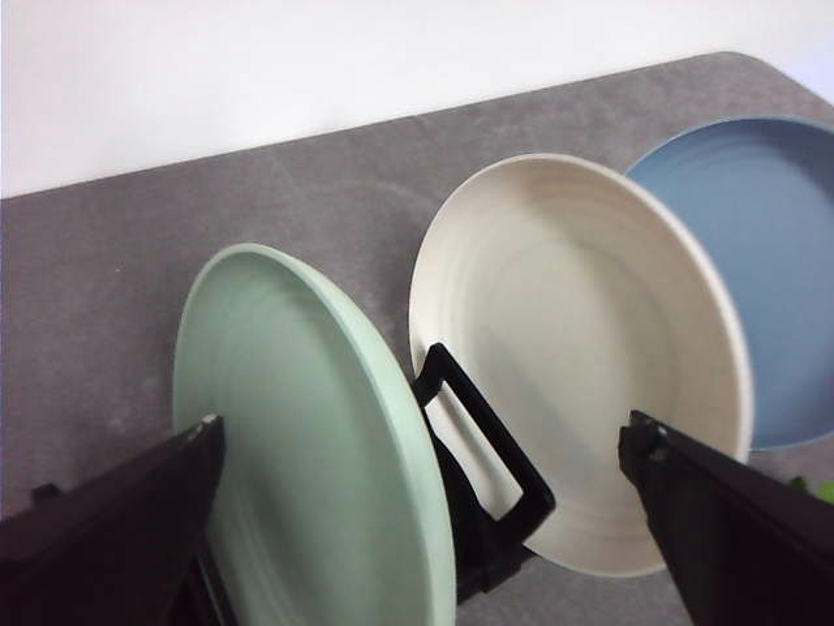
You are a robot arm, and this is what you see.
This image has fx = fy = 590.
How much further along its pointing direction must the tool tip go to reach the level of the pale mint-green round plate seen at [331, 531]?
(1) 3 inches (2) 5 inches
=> (1) 3 inches
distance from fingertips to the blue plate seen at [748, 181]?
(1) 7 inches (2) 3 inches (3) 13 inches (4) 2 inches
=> (3) 13 inches
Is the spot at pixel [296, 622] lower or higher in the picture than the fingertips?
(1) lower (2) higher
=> (1) lower
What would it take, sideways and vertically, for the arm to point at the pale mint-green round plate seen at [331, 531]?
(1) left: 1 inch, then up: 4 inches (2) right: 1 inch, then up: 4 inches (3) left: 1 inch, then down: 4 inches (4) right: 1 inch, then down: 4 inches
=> (3) left: 1 inch, then down: 4 inches
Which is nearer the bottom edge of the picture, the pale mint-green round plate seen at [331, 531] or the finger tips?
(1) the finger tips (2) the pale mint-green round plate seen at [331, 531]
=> (2) the pale mint-green round plate seen at [331, 531]
